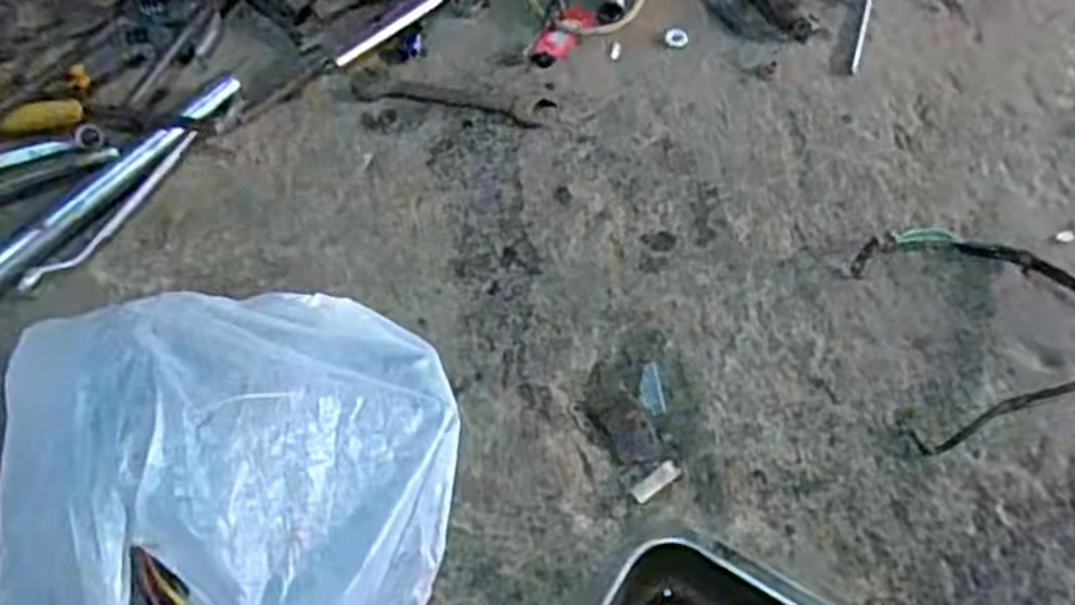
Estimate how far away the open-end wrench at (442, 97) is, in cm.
70.9
